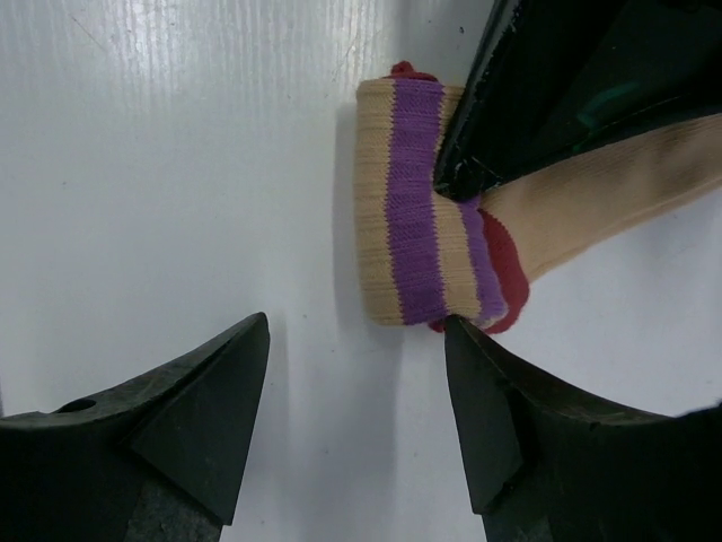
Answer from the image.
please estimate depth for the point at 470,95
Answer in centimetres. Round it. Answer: 13
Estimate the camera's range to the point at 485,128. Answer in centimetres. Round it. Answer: 14
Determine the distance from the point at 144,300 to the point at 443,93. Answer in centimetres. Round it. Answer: 13
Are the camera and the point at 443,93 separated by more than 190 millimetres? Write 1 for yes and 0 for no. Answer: 0
